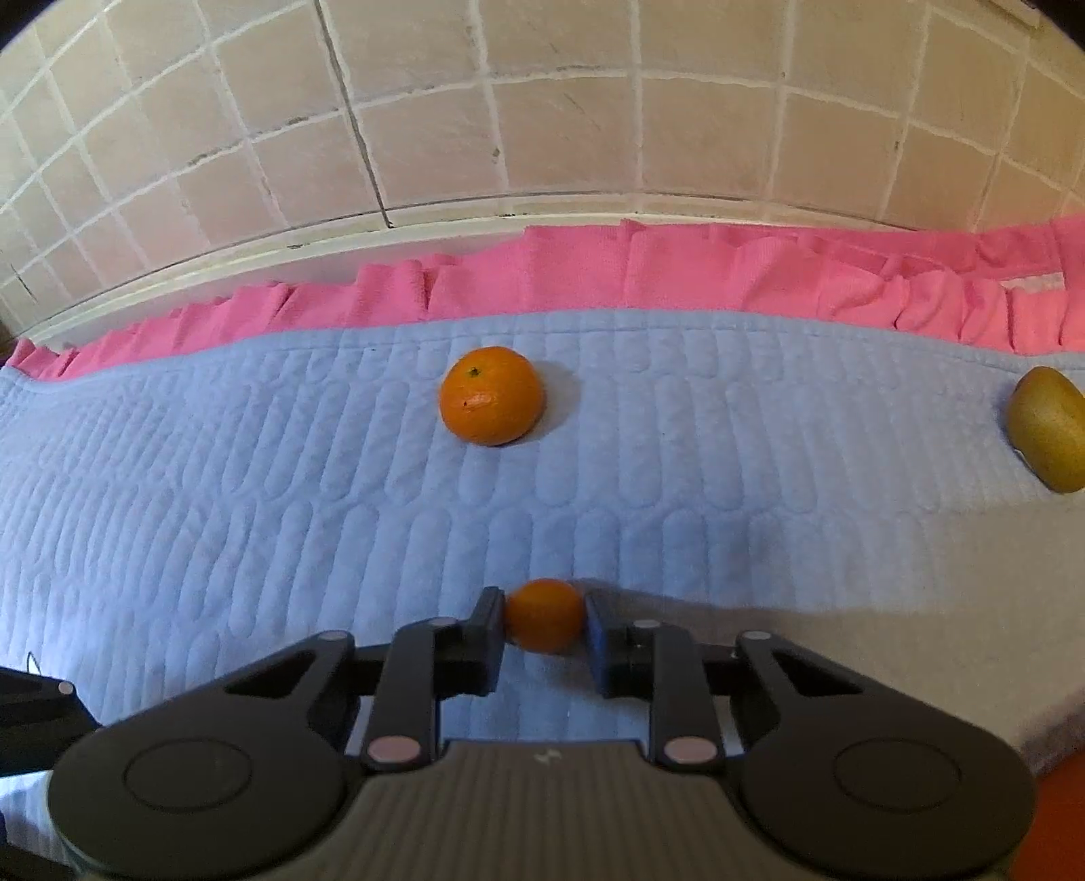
farthest of the small orange fruit and the ruffled pink cloth = ruffled pink cloth
the larger mandarin est. width (mm) = 42
the mat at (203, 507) camera depth (mm) = 204
